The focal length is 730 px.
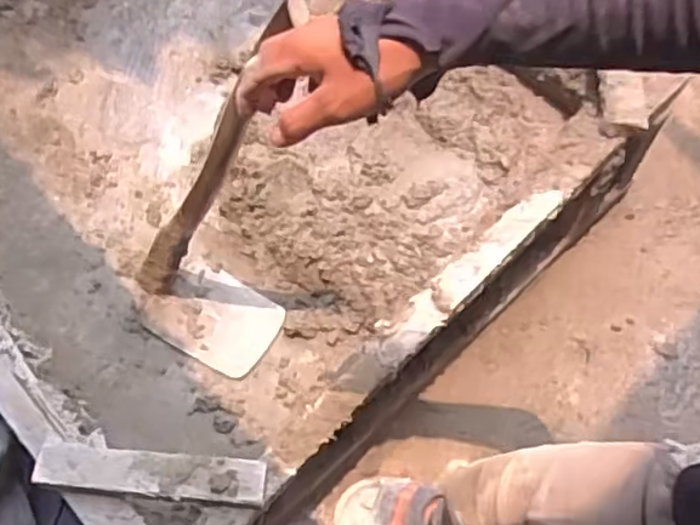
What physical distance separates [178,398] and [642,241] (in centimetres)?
99.8

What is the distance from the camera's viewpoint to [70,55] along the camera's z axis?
1637 mm

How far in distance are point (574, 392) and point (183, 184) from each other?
877 mm

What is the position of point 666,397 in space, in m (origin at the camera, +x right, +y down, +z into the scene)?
(0.598, 0.254, 1.376)

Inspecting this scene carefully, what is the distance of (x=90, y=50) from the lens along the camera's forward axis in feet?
5.437

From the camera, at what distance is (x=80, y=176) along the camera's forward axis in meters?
1.494

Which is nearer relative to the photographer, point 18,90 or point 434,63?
point 434,63

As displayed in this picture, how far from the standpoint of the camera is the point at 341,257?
1322 millimetres

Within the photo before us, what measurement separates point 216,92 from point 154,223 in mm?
341

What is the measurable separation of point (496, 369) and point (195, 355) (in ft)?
1.830

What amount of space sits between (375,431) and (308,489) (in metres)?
0.153

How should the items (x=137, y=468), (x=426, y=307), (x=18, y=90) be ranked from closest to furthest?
(x=137, y=468) → (x=426, y=307) → (x=18, y=90)

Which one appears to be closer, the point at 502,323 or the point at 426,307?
the point at 426,307

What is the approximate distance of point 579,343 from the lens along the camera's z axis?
1.428 meters

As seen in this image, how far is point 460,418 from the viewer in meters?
1.335

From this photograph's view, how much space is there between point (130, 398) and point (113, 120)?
647 mm

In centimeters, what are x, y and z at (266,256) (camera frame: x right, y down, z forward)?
(-15.8, -1.1, 139.3)

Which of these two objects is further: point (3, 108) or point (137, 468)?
point (3, 108)

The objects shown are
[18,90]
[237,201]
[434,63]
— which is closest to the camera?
[434,63]

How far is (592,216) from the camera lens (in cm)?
148.1

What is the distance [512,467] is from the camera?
0.736 metres

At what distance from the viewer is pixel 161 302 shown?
1350mm

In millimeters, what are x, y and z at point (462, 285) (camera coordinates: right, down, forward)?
(164, 33, 1064)
